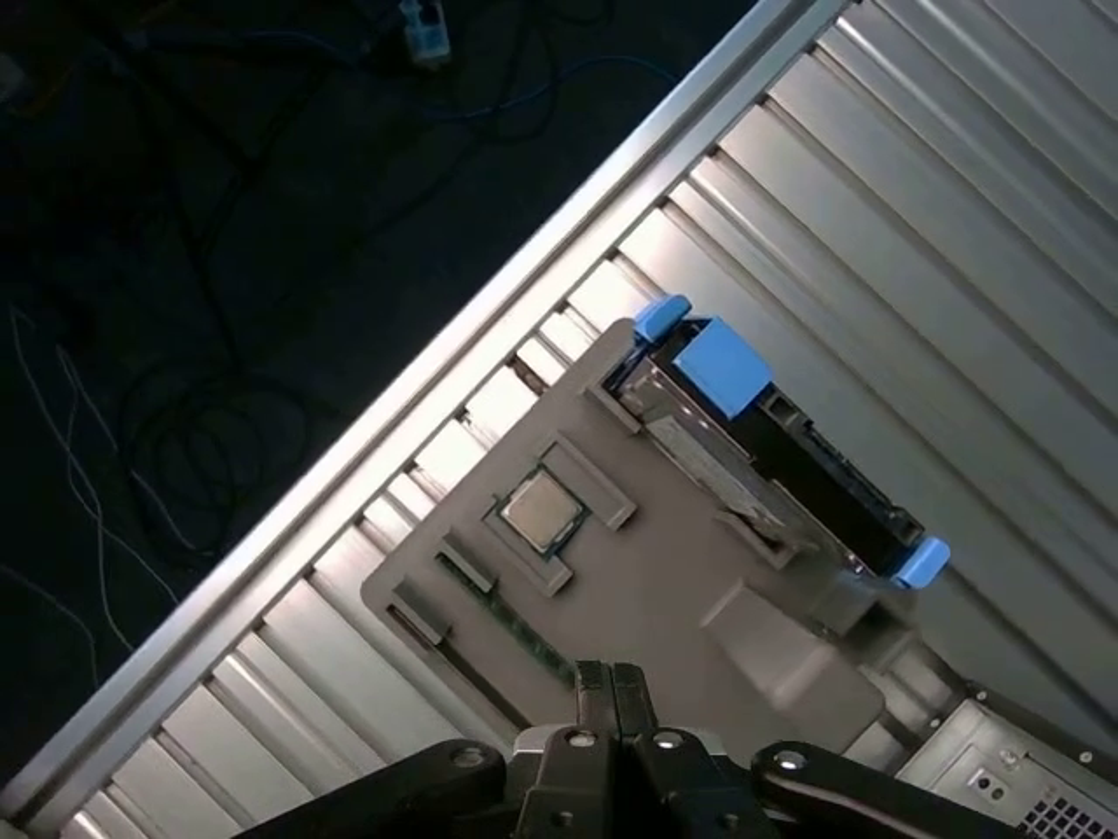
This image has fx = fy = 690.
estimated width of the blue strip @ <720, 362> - 3 centimeters
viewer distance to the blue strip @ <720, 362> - 21 centimeters
